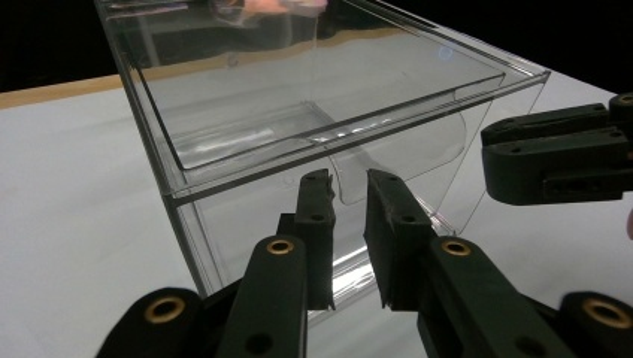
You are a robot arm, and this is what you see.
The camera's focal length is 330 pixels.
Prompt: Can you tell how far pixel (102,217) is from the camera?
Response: ~209 mm

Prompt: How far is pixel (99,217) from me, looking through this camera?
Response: ~209 mm

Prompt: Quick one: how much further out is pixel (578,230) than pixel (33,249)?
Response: ~34 mm

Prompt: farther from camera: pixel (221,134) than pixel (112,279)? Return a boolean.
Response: true

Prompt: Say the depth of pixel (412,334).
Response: ~165 mm

